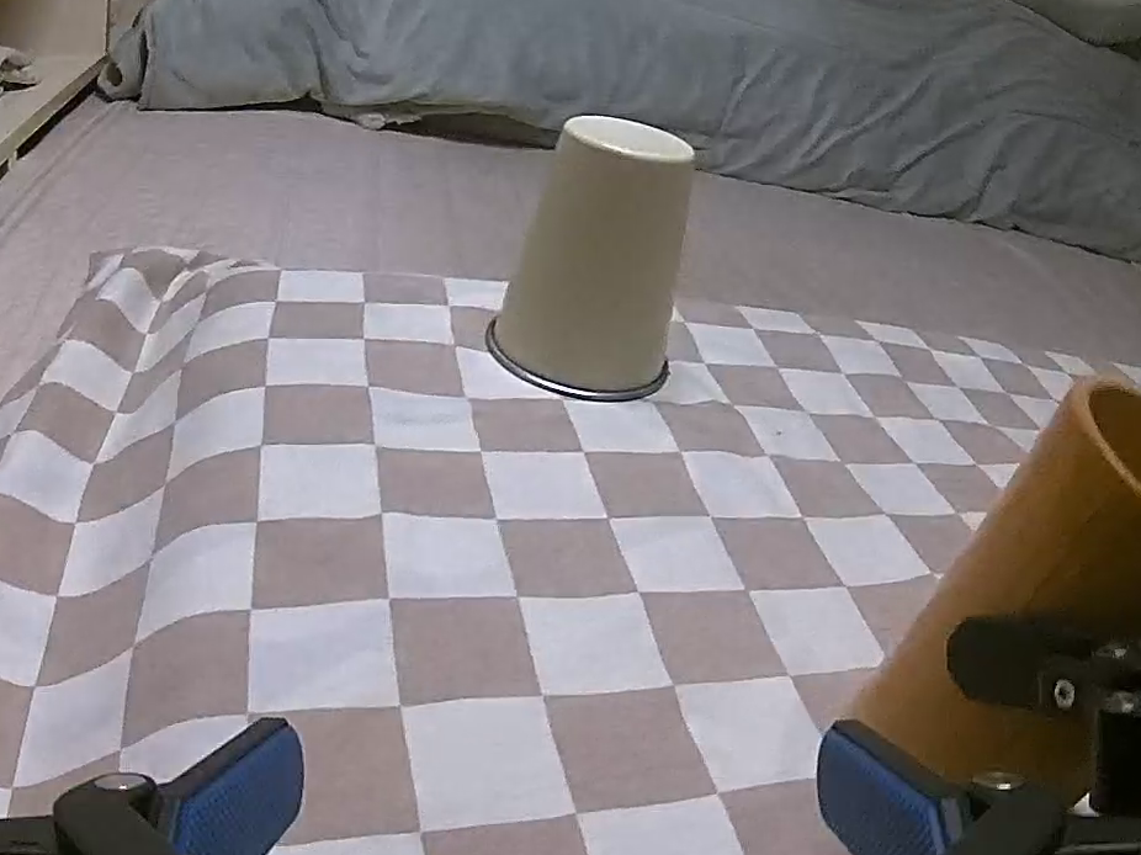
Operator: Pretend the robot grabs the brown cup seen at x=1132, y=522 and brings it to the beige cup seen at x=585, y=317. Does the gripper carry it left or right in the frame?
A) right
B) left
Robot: B
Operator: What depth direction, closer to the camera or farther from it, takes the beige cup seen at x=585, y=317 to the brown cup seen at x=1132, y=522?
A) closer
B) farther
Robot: A
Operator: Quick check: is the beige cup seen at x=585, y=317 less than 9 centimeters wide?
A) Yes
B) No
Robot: A
